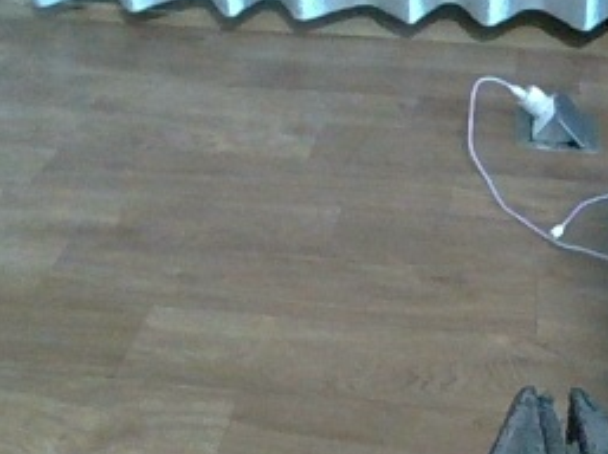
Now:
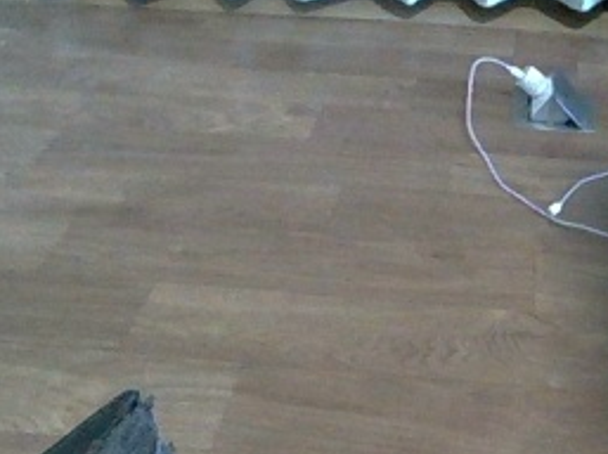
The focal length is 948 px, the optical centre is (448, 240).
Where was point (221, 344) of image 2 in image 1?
[218, 370]
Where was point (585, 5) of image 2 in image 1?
[587, 25]
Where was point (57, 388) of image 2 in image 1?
[51, 416]
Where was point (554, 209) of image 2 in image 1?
[557, 231]
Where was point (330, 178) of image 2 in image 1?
[329, 200]
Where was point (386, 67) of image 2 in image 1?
[387, 86]
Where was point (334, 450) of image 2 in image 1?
out of view
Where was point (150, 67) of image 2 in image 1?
[149, 85]
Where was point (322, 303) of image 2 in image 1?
[321, 329]
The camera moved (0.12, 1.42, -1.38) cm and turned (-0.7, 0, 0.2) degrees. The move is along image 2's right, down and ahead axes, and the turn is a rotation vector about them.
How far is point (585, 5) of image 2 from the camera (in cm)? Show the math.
In image 1: (587, 25)
Lens distortion: small
Without the rotation = (587, 25) rotated by (0.7, 0, -0.2) degrees = (587, 12)
Disparity in y = 12 − 5 = 7 px, too small to triangulate
Estimated depth ≈ 167.5 cm
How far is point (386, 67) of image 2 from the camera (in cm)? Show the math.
In image 1: (387, 86)
Lens distortion: small
Without the rotation = (387, 86) rotated by (0.7, 0, -0.2) degrees = (386, 74)
Disparity in y = 74 − 67 = 7 px, too small to triangulate
Estimated depth ≈ 153.8 cm
